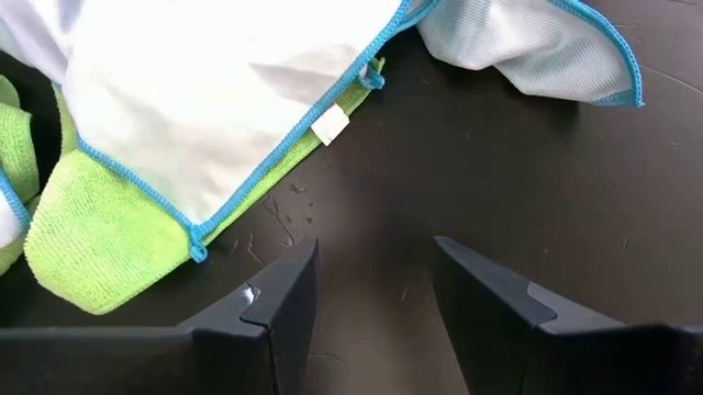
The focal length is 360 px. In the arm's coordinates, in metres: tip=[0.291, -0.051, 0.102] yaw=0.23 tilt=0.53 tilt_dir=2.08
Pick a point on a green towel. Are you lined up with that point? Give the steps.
Green towel: at (105, 245)
Going straight down, the gripper lands at: (396, 253)
Error right in the image ~ -0.153 m
Error up in the image ~ 0.004 m
Image right, in the arm's axes = (cos(yaw), sin(yaw)) = (cos(0.23), sin(0.23)) = (0.974, 0.228)
Image up, in the arm's axes = (-sin(yaw), cos(yaw)) = (-0.228, 0.974)
Move = error right * image right + error up * image up = -0.153 * (0.974, 0.228) + 0.004 * (-0.228, 0.974) = (-0.150, -0.031) m
New position = tip + move = (0.291, -0.051) + (-0.150, -0.031) = (0.141, -0.082) m
Distance to move = sqrt((-0.150)**2 + (-0.031)**2) = 0.153 m
Lined up (within 0.02 m)? 0.153 >= 0.02, so no
